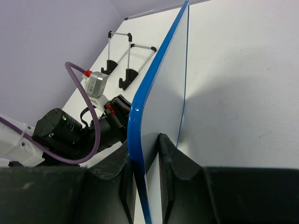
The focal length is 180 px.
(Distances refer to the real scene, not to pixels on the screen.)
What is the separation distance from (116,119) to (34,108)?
1.901 feet

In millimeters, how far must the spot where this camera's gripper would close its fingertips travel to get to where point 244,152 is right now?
220

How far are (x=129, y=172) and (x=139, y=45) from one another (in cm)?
65.6

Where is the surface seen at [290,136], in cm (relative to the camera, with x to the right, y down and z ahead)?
(21.2, 3.8, 27.1)

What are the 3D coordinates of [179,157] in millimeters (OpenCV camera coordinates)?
(16, 23, 92)

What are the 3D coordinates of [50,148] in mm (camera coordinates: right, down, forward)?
(-173, 65, 323)

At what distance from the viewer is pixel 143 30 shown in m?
0.73

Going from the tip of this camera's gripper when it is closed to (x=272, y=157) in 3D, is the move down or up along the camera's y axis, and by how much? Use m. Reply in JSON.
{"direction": "down", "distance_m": 0.050}

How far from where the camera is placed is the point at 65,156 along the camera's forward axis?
0.34 metres

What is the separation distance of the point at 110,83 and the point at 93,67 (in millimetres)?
218

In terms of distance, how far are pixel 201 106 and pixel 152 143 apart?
0.29 metres

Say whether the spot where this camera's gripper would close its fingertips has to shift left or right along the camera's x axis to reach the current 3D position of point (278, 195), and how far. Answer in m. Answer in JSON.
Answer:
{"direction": "right", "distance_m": 0.024}

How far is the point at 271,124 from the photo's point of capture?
0.29 m

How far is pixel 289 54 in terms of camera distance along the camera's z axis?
33.9 cm

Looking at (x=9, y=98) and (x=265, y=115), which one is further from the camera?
(x=9, y=98)

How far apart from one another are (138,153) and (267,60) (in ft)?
1.24

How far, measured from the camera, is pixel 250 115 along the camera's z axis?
12.65 inches

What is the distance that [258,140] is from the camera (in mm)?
293

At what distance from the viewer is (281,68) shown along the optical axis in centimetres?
33.4

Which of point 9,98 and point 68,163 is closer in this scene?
point 68,163

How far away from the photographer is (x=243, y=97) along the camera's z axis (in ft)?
1.14

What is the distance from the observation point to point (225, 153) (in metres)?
0.31

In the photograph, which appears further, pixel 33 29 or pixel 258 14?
pixel 33 29

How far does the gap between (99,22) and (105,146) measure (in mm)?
731

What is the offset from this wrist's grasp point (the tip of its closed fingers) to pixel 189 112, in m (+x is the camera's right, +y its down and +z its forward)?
(0.091, -0.016, 0.248)

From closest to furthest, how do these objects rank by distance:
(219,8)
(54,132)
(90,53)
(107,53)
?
(54,132) < (219,8) < (107,53) < (90,53)

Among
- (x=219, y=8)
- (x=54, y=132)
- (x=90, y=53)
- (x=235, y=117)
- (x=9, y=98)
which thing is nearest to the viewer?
(x=54, y=132)
